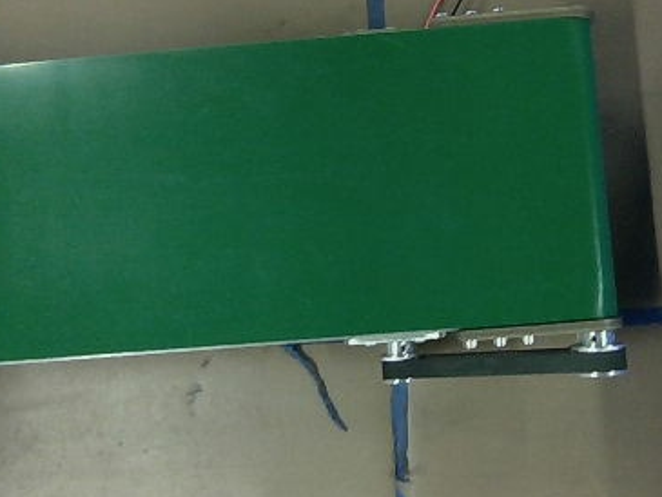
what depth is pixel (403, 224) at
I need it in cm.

I'd say 41.4 centimetres.

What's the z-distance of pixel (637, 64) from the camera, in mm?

It's about 468 millimetres away.

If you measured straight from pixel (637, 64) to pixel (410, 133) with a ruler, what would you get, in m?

About 0.154 metres.

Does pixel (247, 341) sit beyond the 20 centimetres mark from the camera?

Yes.

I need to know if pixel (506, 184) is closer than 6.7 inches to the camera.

No.

